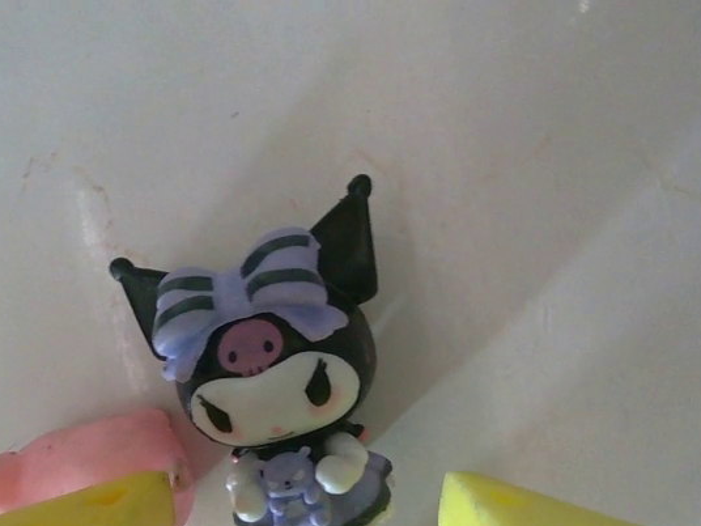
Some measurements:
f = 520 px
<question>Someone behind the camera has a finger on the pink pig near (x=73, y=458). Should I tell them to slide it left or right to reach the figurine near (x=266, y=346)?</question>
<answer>right</answer>
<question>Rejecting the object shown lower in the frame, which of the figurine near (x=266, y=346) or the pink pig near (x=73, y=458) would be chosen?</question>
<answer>the figurine</answer>
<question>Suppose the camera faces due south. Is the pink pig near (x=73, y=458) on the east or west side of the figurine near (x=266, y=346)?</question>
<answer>east</answer>
